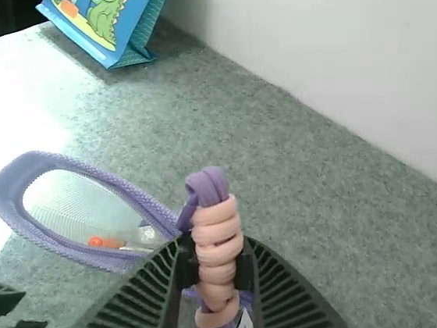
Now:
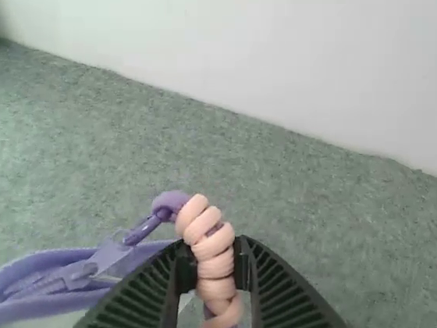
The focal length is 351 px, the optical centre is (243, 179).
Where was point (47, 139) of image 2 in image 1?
[216, 142]
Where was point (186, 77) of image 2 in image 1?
[362, 114]
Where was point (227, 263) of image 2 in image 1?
moved
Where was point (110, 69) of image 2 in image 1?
[285, 89]
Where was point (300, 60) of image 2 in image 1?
out of view
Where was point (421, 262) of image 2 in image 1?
out of view
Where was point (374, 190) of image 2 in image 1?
out of view
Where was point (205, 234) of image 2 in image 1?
moved
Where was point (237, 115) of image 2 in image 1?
[406, 167]
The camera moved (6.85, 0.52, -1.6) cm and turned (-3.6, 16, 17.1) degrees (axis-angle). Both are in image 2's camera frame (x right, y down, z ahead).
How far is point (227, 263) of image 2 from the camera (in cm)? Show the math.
In image 1: it moved, so can't triangulate
Estimated depth ≈ 11.7 cm
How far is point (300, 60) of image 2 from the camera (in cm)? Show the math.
In image 1: out of view, so can't triangulate
Estimated depth ≈ 42.2 cm
